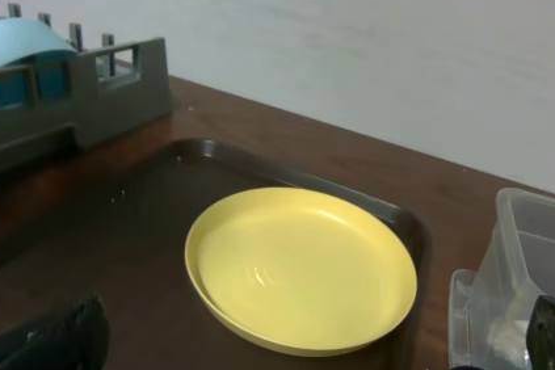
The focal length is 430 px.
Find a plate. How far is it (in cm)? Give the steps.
Position in the image: (299, 264)
Edge pixels: (186, 240), (411, 304)
Apparent size = sqrt((411 - 186)**2 + (304 - 240)**2) = 234 px
Physical size ~ 18.0 cm
Distance = focal length * physical size / apparent size = 430 * 18.0 / 234 = 33.1 cm
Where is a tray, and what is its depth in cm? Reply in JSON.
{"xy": [104, 248], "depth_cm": 33.4}
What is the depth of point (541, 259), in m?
0.342
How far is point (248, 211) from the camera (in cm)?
39.3
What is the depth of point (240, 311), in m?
0.304
